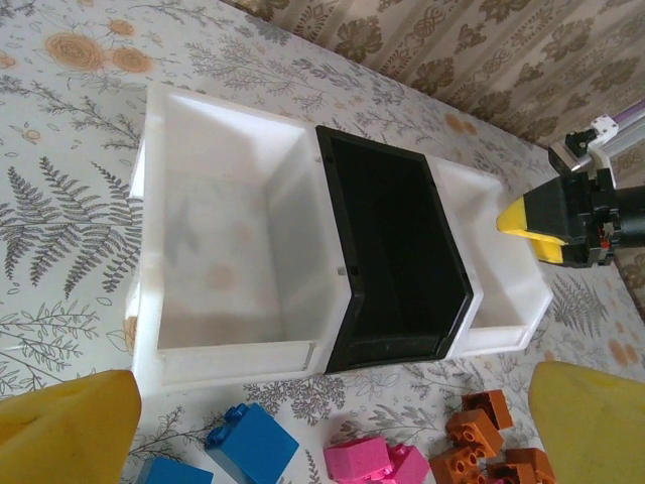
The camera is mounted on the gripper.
- Would moving the gripper rightward in the image take it from the blue lego at pixel (252, 445) toward the pink lego at pixel (372, 459)?
A) no
B) yes
- B
- One person says the pink lego at pixel (372, 459) is left of the blue lego at pixel (252, 445) in the camera view; another says right. Which word did the correct person use: right or left?
A) left
B) right
- B
